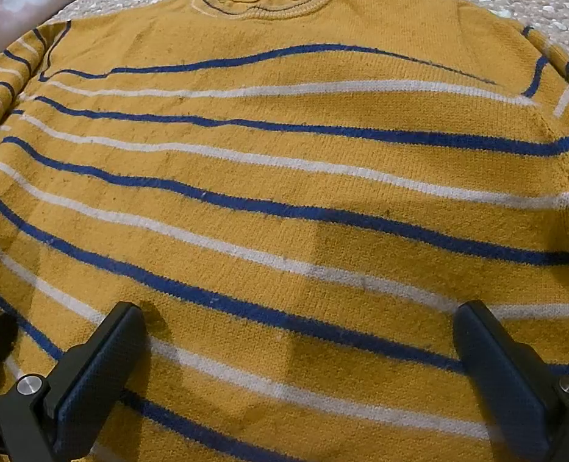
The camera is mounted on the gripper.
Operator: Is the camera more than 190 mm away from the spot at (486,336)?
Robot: nope
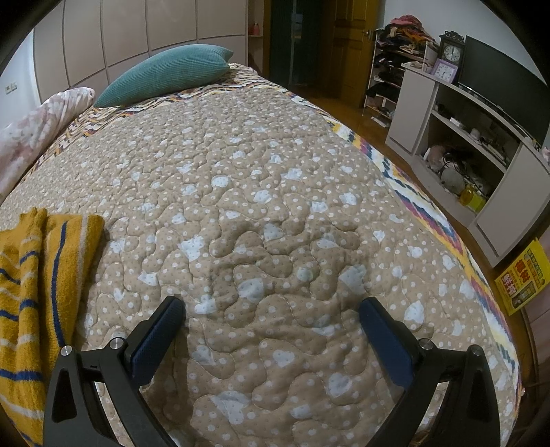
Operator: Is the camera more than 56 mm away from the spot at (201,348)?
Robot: yep
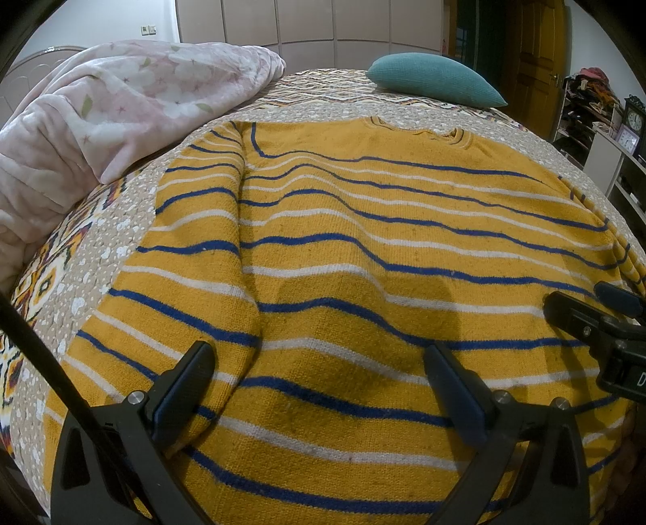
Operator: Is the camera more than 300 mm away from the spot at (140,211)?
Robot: nope
